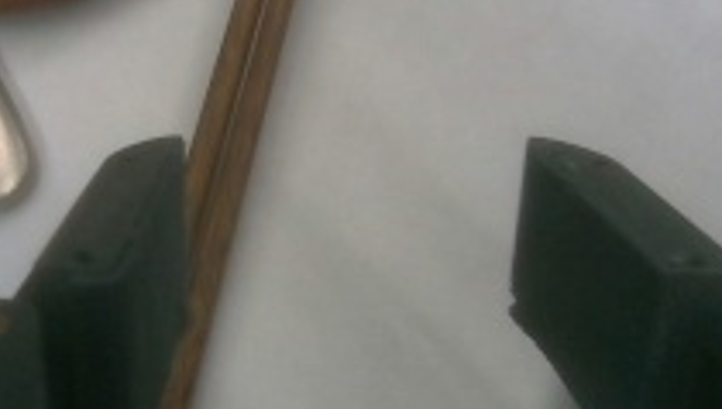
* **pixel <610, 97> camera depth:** 17.6 cm
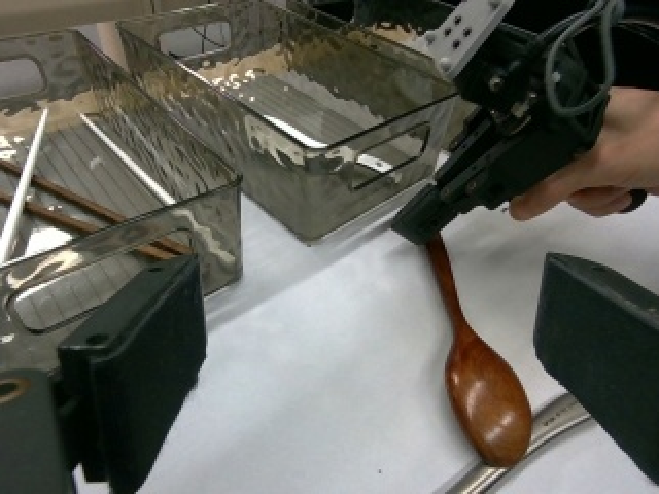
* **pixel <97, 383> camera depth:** 6.2 cm
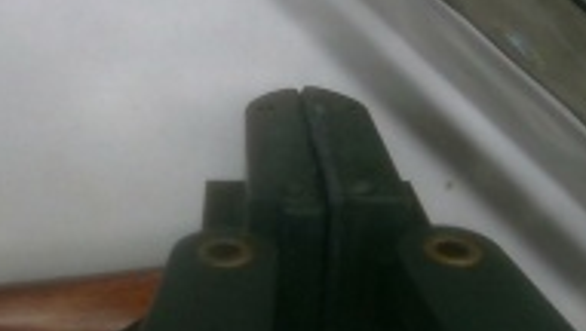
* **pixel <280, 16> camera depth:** 12.6 cm
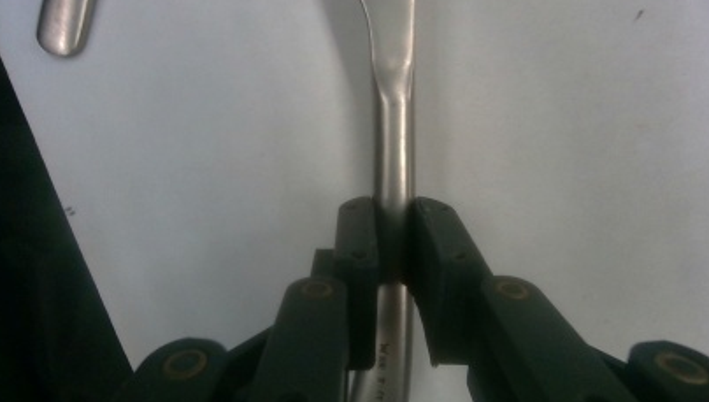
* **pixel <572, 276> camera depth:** 13.0 cm
